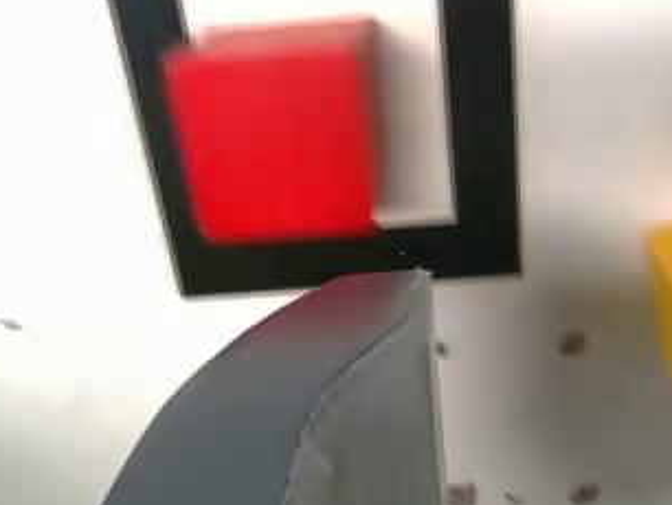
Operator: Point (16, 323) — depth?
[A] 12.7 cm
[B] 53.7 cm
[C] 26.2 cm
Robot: C
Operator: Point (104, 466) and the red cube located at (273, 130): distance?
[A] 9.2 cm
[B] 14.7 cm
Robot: B
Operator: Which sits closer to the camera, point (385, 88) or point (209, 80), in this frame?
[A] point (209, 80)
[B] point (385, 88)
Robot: A
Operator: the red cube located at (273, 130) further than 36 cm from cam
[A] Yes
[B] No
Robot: B
